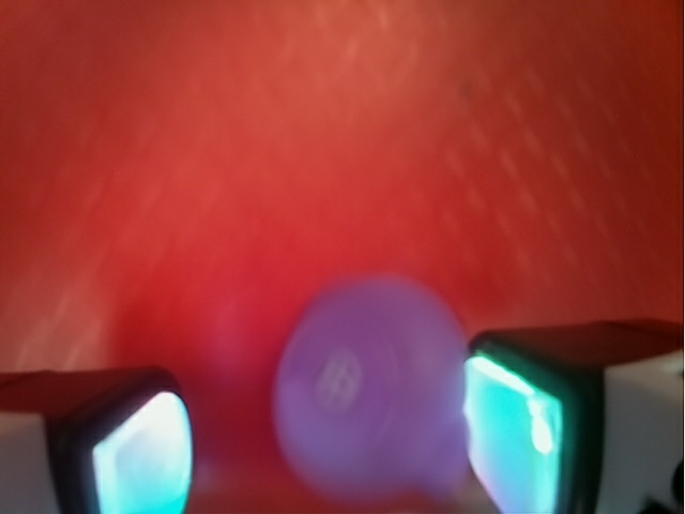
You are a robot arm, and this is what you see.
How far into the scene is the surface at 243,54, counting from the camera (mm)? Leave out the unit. 68
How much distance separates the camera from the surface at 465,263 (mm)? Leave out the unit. 76
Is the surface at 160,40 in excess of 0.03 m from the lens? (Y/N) Y
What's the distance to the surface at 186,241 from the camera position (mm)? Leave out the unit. 72
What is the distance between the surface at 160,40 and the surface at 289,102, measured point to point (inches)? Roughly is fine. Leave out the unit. 1
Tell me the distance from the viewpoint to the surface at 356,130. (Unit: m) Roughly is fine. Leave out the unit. 0.07
